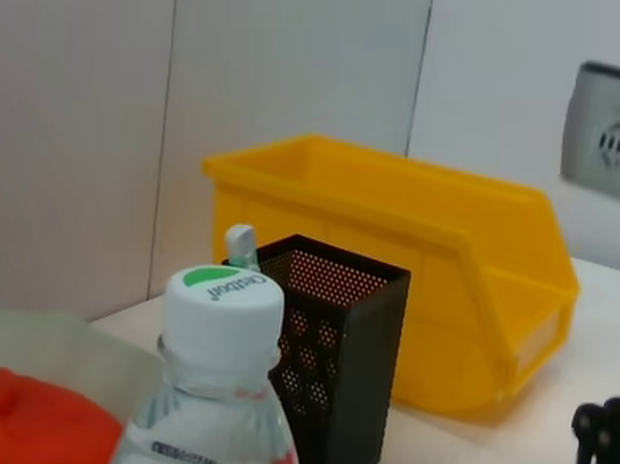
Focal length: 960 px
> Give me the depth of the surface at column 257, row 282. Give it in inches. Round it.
10 inches
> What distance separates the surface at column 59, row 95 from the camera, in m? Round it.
0.57 meters
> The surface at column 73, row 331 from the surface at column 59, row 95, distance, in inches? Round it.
6 inches
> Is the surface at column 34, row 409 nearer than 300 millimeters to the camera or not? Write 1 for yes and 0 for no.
0
